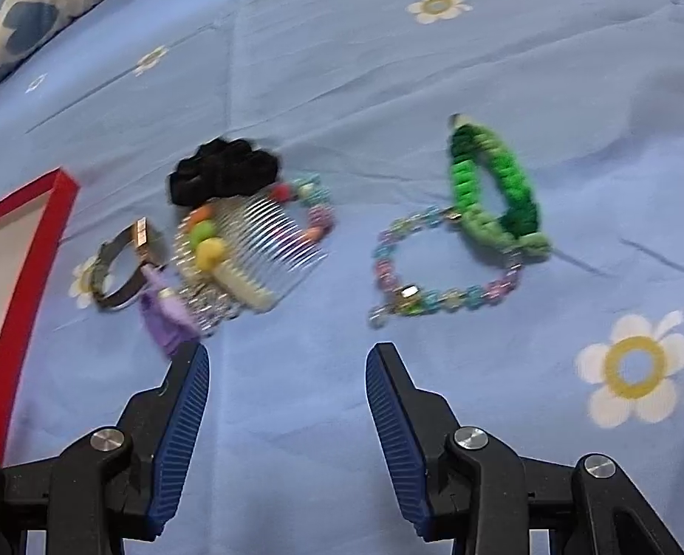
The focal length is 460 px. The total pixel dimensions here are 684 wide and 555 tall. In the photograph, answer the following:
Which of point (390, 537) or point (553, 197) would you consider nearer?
point (390, 537)

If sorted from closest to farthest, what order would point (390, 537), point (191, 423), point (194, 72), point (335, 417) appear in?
point (191, 423) < point (390, 537) < point (335, 417) < point (194, 72)

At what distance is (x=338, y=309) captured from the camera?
0.698 ft

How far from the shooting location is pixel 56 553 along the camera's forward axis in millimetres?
48

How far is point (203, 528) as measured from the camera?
0.171 metres

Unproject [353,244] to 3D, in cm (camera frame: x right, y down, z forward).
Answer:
(0.6, -1.6, 22.9)

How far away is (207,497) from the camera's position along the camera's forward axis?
0.179 m

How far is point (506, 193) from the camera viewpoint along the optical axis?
20.4cm

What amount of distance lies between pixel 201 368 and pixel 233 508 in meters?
0.098

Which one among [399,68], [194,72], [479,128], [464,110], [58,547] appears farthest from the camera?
[194,72]

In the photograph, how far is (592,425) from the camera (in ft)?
0.470

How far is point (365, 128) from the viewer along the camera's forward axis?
27.1cm

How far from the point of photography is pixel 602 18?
246mm

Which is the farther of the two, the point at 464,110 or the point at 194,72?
the point at 194,72

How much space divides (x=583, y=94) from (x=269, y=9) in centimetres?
32.5

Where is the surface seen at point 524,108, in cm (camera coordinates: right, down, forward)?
(10.7, -9.3, 23.4)

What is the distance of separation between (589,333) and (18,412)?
33.7 centimetres

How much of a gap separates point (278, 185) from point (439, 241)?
10.4cm

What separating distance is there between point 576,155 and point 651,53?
113mm

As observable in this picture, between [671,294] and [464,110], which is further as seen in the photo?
[464,110]

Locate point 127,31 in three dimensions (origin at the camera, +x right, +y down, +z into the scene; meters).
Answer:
(-0.308, -0.360, 0.543)

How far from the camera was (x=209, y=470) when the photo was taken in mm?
187

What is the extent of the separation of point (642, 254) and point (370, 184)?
14.7cm
